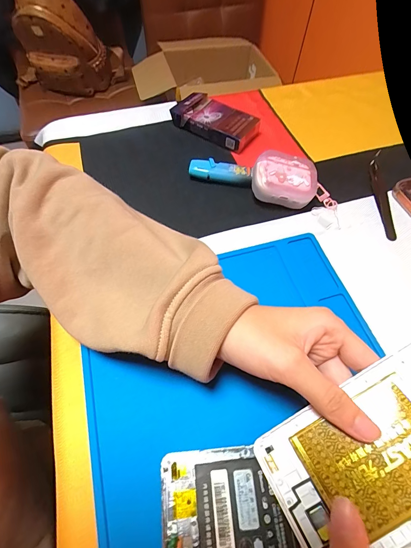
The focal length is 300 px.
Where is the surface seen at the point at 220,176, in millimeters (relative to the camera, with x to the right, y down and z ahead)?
(16, -107, 327)

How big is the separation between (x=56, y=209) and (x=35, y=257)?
4.2 cm

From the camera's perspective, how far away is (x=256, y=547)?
0.174m

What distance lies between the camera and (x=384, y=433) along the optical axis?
161mm

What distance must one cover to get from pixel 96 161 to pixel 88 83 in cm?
80.8

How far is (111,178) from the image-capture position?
0.360 meters

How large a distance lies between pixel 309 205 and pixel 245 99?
8.04 inches

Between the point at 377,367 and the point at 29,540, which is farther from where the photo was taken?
the point at 29,540

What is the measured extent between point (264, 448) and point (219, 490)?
0.041 metres

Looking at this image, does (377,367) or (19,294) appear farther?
(19,294)

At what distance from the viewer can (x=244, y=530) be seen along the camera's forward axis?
0.581 feet

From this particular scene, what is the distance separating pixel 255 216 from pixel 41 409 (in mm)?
474

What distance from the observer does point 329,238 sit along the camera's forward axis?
11.71 inches

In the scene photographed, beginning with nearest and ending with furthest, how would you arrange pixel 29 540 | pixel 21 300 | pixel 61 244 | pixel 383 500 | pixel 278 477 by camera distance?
pixel 383 500 → pixel 278 477 → pixel 61 244 → pixel 29 540 → pixel 21 300

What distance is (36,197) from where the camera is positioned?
0.764 ft

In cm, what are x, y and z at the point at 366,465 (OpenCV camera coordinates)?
(8.5, 10.1, 15.8)

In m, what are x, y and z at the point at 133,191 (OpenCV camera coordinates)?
(-0.083, -0.094, 0.340)

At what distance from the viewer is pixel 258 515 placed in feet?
0.595

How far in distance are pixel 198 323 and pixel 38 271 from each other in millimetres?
131

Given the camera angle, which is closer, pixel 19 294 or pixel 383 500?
pixel 383 500

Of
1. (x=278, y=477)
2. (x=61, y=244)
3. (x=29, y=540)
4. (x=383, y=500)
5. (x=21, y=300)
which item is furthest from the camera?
(x=21, y=300)

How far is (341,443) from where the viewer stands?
16.5 cm

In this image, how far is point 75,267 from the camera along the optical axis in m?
0.226
